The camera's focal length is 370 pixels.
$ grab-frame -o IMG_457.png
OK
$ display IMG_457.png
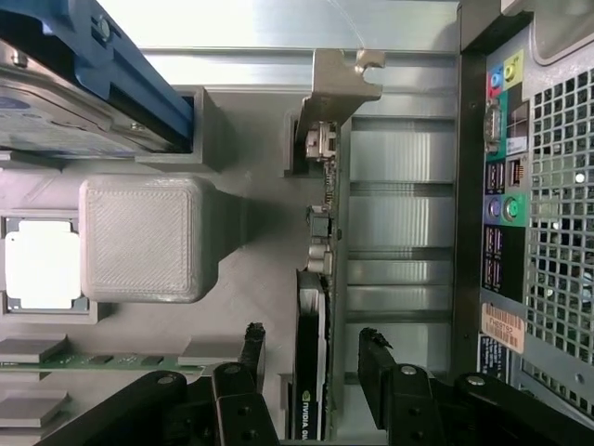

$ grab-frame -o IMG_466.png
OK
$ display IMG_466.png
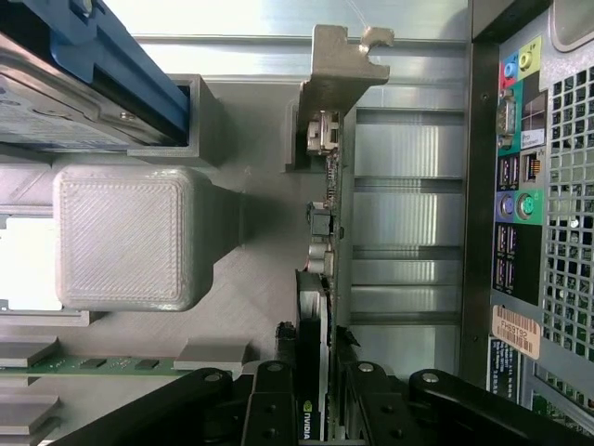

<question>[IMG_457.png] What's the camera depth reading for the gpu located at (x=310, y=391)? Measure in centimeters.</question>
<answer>15cm.</answer>
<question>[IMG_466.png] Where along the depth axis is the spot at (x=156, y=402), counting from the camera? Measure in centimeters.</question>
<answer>9cm.</answer>
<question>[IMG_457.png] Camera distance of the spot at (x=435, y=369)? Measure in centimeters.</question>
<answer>23cm.</answer>
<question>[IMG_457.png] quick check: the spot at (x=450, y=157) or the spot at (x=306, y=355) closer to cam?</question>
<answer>The spot at (x=306, y=355).</answer>
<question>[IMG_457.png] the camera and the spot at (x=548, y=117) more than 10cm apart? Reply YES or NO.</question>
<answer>YES.</answer>
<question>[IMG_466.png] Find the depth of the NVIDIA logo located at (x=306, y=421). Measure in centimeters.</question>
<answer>14cm.</answer>
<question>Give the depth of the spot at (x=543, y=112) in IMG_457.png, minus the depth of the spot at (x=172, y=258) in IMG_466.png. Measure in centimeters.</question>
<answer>9cm.</answer>
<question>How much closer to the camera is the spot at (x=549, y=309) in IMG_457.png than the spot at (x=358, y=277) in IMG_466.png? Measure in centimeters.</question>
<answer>6cm.</answer>
